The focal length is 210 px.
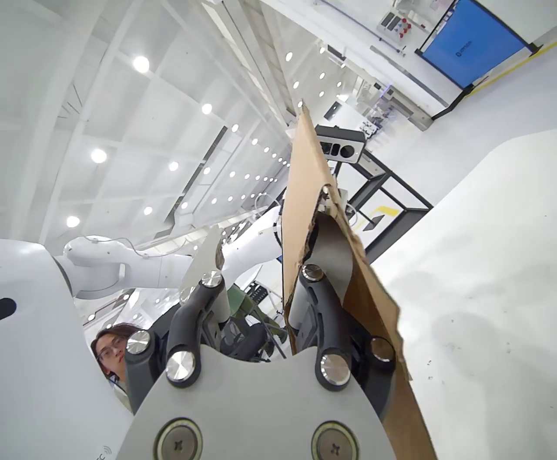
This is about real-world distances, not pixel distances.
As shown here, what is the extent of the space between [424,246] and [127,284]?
67.3 centimetres

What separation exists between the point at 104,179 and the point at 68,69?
5.167 feet

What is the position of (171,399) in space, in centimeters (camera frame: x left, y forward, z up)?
(2.3, 5.2, -4.4)

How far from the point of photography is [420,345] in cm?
28.4

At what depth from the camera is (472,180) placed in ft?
1.456

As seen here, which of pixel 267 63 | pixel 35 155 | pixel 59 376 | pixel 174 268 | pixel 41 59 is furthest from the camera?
pixel 267 63

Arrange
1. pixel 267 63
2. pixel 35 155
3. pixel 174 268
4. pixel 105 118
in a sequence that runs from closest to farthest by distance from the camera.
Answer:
pixel 174 268 → pixel 35 155 → pixel 105 118 → pixel 267 63

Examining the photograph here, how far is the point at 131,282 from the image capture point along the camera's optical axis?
0.471 metres

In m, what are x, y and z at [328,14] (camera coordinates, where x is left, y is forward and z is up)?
(-0.885, 2.510, 2.769)

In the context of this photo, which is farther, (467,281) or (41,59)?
(41,59)

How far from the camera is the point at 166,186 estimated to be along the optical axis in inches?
169.79

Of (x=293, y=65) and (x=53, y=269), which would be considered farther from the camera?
(x=293, y=65)

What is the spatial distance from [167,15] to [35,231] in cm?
344.5

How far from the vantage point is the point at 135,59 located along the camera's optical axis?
2.675 metres

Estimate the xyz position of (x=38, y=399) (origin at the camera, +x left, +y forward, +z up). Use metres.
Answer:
(0.271, 0.229, -0.212)

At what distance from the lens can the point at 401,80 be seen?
2559mm

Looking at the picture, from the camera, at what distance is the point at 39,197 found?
2.594 metres

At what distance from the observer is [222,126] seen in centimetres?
452.0

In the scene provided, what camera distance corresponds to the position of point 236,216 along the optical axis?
5689 mm

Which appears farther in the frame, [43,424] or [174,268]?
[174,268]

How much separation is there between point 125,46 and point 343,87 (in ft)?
14.594

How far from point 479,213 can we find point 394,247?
221 millimetres

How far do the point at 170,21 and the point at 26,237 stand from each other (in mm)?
3505
